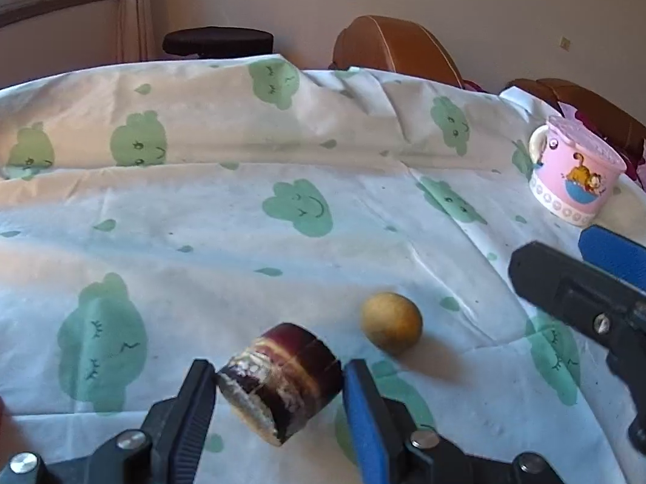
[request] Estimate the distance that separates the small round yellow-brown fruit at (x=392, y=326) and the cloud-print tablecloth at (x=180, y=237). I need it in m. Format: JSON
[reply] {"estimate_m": 0.126}
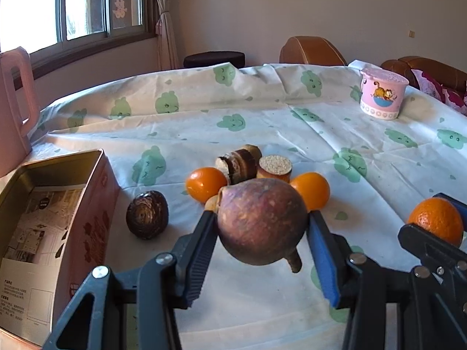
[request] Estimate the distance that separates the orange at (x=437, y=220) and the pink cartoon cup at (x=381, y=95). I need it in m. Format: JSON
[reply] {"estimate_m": 0.331}
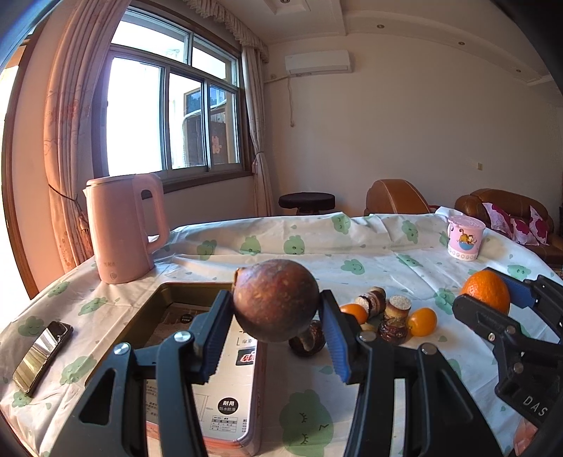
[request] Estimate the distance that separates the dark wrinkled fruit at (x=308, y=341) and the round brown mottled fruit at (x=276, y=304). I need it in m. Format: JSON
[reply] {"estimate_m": 0.047}
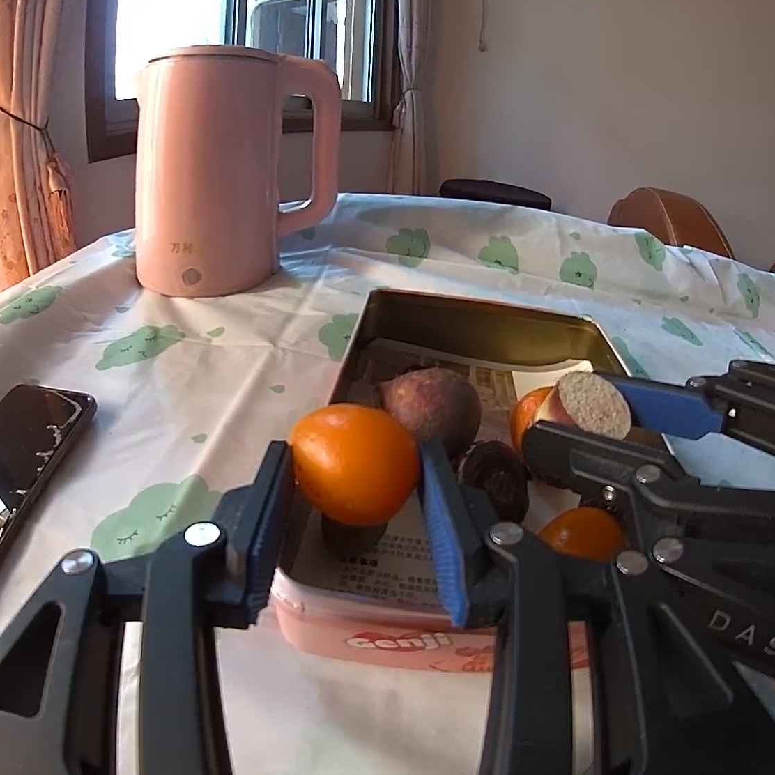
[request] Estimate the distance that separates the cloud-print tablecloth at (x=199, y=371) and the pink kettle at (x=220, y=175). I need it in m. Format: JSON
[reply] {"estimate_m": 0.165}
